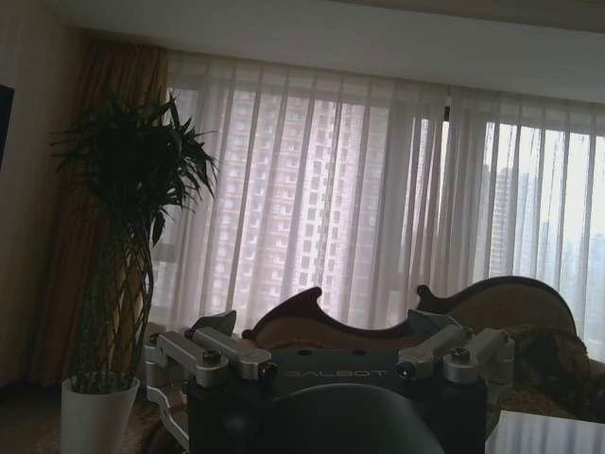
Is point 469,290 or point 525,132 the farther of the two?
point 525,132

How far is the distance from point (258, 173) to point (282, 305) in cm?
101.6

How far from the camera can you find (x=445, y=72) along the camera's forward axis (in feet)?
7.417

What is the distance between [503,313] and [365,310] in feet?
2.837

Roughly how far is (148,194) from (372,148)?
1495 mm

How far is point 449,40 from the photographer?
1.906 metres

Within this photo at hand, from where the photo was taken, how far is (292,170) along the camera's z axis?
252.0 centimetres

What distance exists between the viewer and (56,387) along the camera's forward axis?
2.219m

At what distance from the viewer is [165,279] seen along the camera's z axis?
2483mm

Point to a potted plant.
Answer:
(118, 285)

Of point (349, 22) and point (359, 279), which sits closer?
point (349, 22)

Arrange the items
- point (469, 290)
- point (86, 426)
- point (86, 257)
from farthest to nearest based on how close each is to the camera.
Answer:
point (86, 257), point (469, 290), point (86, 426)

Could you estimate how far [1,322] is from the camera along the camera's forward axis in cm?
203.9

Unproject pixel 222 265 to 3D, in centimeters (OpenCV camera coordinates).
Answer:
(-54.2, 22.2, 246.4)

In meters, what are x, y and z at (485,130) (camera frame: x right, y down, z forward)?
(1.260, -0.710, 2.593)

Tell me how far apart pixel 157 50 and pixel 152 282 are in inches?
62.27

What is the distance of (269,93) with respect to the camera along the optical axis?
256.0 centimetres

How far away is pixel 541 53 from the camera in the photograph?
191.8 centimetres
